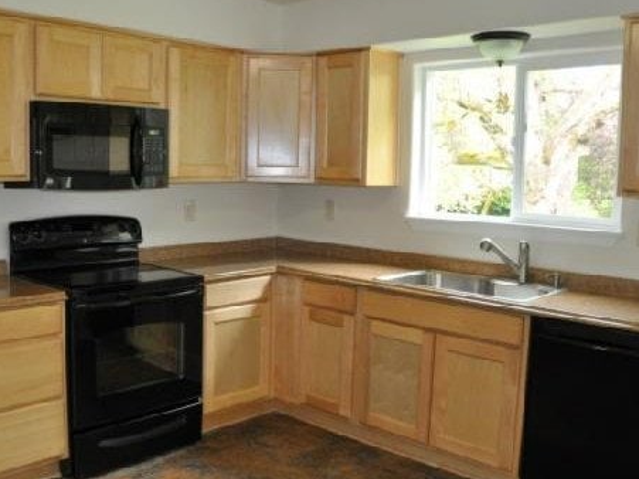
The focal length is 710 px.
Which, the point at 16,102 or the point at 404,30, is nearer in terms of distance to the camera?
the point at 16,102

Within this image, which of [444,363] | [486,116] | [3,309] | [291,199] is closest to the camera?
[3,309]

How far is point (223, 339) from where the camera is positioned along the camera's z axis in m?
3.71

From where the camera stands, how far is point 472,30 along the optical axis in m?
3.41

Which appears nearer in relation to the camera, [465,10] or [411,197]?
[465,10]

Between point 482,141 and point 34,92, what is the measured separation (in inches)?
90.9

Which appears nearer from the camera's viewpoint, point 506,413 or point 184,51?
point 506,413

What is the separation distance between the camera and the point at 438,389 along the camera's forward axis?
3.34 metres

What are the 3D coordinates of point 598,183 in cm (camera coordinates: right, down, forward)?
(134, -27, 353)

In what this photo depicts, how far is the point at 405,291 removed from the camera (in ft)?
11.2

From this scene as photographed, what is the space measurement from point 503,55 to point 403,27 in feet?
1.89

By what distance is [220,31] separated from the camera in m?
3.85

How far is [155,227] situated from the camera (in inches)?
159

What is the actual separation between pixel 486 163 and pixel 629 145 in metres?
1.00

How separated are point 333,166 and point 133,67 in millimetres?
1226

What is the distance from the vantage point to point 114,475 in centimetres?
317

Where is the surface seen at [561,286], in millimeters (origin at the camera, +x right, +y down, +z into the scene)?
(1158, 227, 3512)

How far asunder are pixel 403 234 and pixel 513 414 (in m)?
1.33

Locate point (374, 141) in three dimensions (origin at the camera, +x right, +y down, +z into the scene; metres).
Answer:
(0.30, -0.54, 3.93)

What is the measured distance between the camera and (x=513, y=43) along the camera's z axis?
10.9 ft

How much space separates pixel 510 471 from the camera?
10.3 feet

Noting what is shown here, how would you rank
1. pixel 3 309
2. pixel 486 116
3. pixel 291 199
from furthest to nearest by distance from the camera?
1. pixel 291 199
2. pixel 486 116
3. pixel 3 309

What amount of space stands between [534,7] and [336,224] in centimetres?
176
